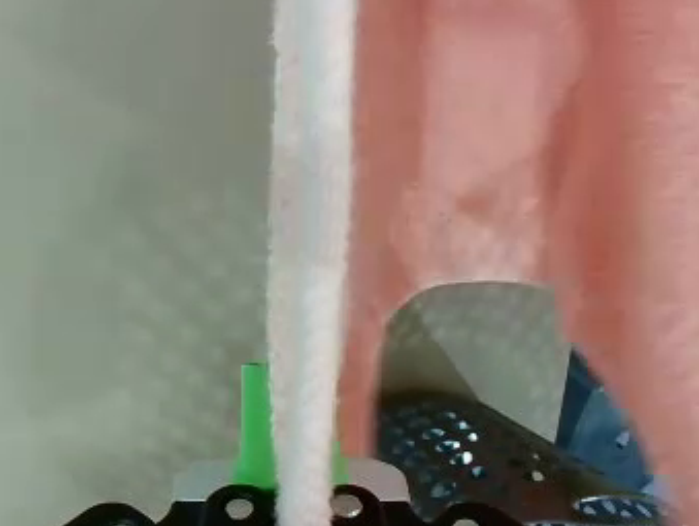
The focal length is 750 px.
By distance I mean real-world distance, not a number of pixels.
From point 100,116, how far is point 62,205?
2.35 inches

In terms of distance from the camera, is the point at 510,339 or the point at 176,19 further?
the point at 510,339

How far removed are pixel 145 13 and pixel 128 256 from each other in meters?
0.15

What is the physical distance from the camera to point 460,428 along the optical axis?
0.48 meters

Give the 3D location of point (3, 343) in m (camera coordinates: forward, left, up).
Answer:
(0.444, 0.222, -0.054)

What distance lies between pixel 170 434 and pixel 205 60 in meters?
0.25

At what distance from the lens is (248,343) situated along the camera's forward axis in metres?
0.50

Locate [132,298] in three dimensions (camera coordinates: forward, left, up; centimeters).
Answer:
(46.6, 13.8, -2.3)

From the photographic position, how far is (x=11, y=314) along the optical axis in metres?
0.44

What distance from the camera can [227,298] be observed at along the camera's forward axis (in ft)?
1.60

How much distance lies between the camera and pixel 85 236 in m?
0.45

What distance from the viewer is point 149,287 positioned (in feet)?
1.53

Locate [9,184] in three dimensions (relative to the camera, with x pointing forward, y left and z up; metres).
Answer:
(0.420, 0.206, 0.047)

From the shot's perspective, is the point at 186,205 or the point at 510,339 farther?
the point at 510,339

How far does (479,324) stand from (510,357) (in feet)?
0.15

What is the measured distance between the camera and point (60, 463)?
479 millimetres

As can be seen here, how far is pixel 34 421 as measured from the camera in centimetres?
46.4

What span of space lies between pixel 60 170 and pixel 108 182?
31mm

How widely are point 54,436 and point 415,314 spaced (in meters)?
0.27

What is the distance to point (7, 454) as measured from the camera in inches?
18.25
